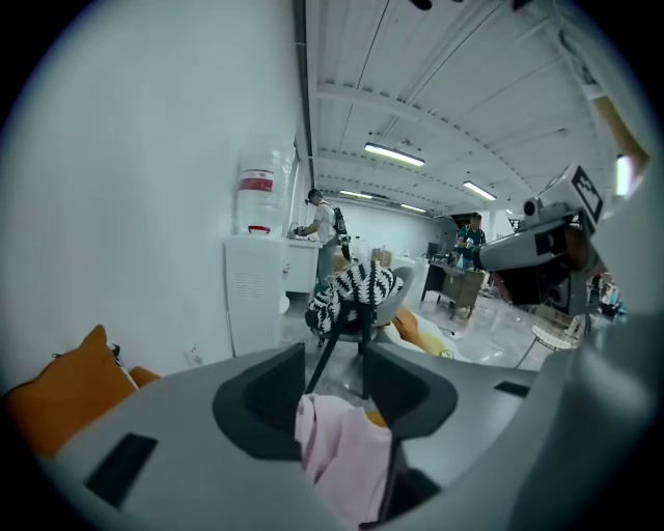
> Given 5 m, is the surface at (355,137) nearer the camera than that? Yes or no?
yes
> If you measured straight from the surface at (382,283) to the surface at (404,144) with a ruler, what would you get?
distance from the surface at (382,283) to the surface at (404,144) is roughly 2.70 m
> Is the surface at (355,394) further away from the camera than the surface at (382,283)? Yes or no?
yes
> The surface at (404,144) and the surface at (216,341): which one is nearer to the camera?
Of the surface at (404,144) and the surface at (216,341), the camera is closer to the surface at (216,341).
> Camera-to-surface at (299,243) range?
The camera depth at the surface at (299,243) is 1.77 m.
> Camera distance of the surface at (309,346)?
The camera is separated from the surface at (309,346) by 1.26 m.
> Could you tell me how far apart the surface at (309,346) and the surface at (216,341) really are?
The real-world distance between the surface at (309,346) and the surface at (216,341) is approximately 0.80 m.
